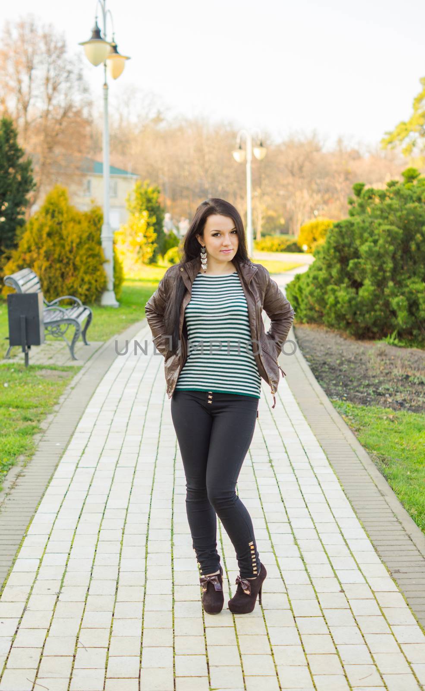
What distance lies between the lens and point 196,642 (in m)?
3.12

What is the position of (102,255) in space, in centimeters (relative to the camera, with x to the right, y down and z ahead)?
(-225, -184, 1544)

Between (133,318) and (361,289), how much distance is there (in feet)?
15.7

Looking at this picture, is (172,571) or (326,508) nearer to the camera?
(172,571)

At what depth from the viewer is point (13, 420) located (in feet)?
21.9

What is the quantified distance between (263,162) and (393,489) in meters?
55.7

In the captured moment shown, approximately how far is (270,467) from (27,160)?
44.3 feet

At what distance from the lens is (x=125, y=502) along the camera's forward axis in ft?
15.6

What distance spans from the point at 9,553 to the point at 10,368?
5252 millimetres

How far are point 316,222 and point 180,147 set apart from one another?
1010 inches

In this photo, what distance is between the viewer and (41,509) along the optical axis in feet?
15.2

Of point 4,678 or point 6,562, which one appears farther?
point 6,562

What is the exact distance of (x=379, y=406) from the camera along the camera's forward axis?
745 centimetres

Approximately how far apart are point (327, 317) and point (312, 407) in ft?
15.2

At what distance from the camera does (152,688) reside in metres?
2.78

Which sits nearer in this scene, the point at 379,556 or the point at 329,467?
the point at 379,556

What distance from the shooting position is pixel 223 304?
3.28 metres

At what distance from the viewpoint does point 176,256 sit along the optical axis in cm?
2727

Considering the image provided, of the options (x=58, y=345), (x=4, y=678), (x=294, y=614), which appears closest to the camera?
(x=4, y=678)

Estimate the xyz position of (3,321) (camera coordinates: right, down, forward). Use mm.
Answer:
(-3700, -431, 13305)

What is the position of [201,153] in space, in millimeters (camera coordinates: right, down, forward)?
(-925, -15782, 62062)

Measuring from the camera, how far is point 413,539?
165 inches

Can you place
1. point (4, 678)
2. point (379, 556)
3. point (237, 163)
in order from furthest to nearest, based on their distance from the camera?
point (237, 163) > point (379, 556) > point (4, 678)
